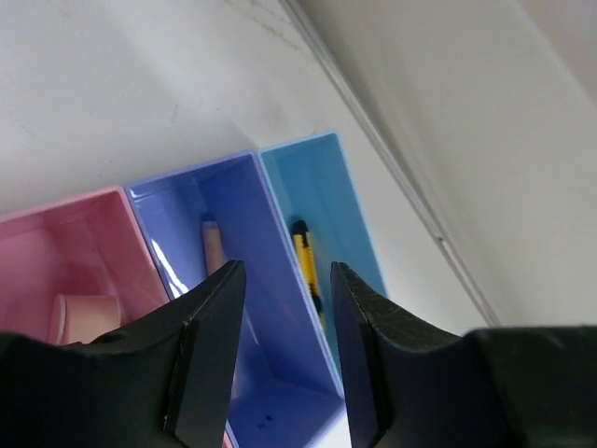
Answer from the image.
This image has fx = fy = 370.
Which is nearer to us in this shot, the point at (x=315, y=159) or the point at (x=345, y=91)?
The point at (x=315, y=159)
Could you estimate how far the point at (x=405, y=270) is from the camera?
41.6 cm
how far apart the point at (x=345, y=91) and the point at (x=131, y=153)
24.3 cm
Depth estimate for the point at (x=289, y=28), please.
34.4 cm
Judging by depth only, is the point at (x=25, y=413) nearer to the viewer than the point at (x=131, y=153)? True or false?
True
